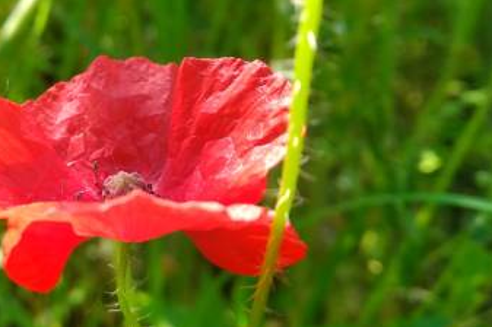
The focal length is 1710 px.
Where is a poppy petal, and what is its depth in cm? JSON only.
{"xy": [137, 224], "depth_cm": 27.9}
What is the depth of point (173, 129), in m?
0.33
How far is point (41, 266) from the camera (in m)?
0.30
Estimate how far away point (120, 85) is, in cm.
33.4
